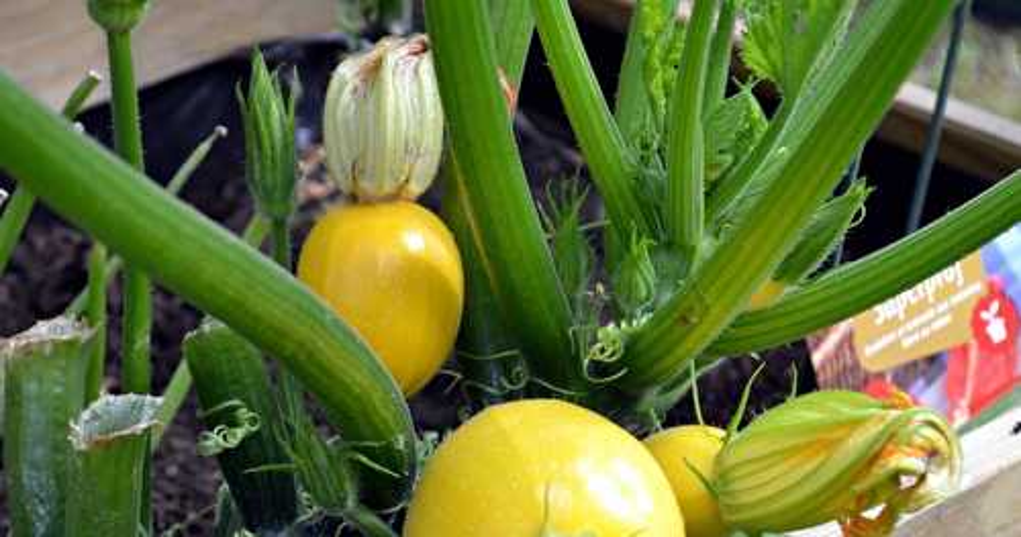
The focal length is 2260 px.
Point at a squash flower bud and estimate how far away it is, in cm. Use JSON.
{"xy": [270, 141], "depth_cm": 82.6}
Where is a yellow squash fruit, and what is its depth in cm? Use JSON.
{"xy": [391, 282], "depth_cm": 81.0}
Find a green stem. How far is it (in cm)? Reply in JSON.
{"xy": [135, 158], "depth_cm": 81.3}
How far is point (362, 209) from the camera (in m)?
0.833
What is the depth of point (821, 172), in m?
0.721
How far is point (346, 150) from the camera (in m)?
0.839
